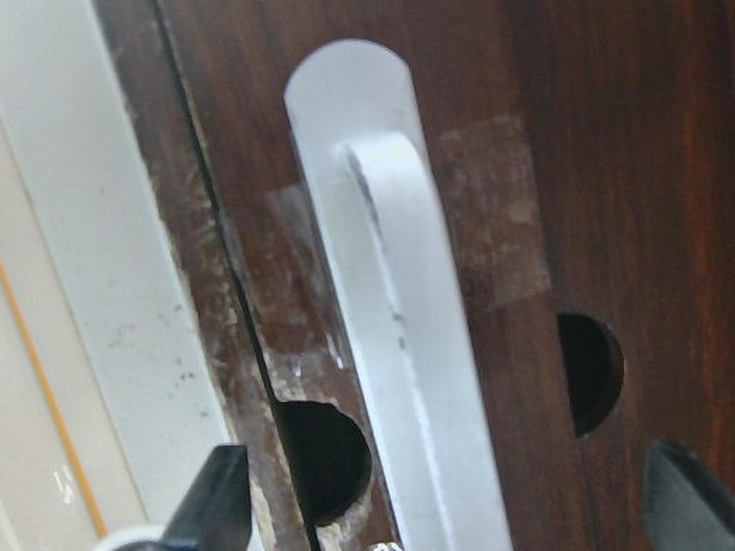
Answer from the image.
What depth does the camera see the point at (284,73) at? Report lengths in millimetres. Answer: In camera coordinates, the point at (284,73) has a depth of 162 mm.
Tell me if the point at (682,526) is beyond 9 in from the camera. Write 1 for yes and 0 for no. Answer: 0
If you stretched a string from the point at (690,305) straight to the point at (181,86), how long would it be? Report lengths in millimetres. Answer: A straight line from the point at (690,305) to the point at (181,86) would be 153 mm long.
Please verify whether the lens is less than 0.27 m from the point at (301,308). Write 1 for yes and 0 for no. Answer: 1
